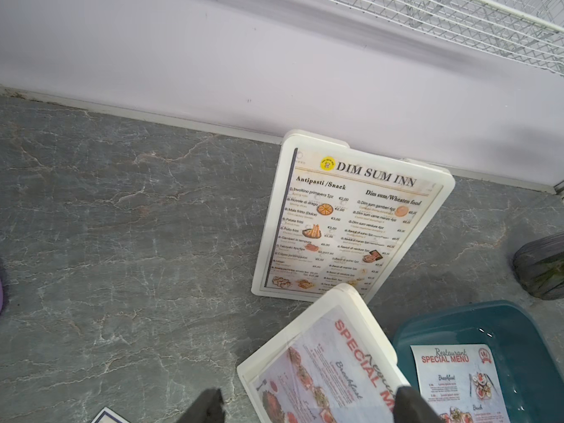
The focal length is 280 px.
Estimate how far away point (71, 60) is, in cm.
40.7
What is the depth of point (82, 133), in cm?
41.7
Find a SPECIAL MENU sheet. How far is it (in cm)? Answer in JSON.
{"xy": [315, 389], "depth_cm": 24.2}
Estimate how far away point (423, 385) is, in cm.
39.2
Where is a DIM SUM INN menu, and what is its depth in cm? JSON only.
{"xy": [350, 219], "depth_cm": 29.8}
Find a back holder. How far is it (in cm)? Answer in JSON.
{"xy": [315, 138], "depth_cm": 23.3}
